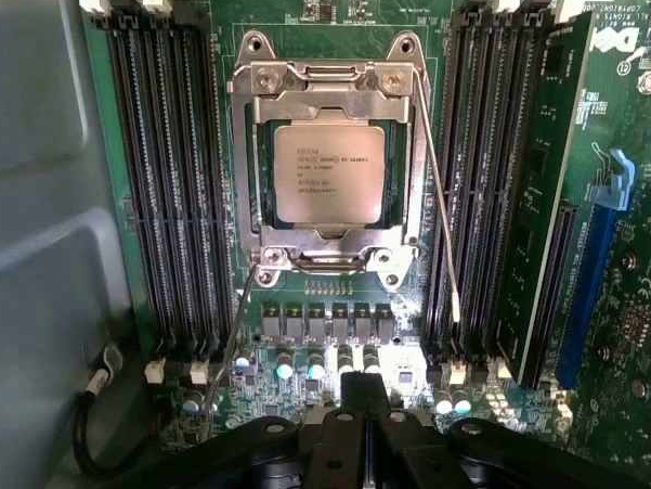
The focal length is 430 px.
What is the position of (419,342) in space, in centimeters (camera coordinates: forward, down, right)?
(20.3, 4.7, 4.5)

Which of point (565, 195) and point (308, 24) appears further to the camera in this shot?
point (565, 195)

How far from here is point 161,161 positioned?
0.17 m

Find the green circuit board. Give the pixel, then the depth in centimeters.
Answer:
[634, 136], 16.8 centimeters

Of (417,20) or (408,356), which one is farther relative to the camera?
(408,356)

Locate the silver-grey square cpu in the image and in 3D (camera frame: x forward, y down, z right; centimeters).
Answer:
(329, 172), at (16.8, -2.8, 0.2)

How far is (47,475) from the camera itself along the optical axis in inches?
5.77

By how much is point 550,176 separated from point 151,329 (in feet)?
0.60

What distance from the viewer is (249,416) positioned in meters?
0.22

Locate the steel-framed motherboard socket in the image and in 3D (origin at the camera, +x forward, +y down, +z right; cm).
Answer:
[247,150], at (16.9, -3.7, -3.1)

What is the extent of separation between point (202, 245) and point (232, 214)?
2.0 centimetres

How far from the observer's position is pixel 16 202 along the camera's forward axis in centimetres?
13.0

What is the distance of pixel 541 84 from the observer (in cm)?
15.3

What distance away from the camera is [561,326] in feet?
0.65

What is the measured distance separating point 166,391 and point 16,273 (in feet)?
0.36

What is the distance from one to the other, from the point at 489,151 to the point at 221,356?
0.15 meters

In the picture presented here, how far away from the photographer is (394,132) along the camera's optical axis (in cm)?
16.5

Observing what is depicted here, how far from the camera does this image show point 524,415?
0.714 feet

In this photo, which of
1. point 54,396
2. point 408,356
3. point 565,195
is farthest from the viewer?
point 408,356

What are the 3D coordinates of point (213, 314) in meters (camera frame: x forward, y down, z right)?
(0.198, 0.033, -0.052)
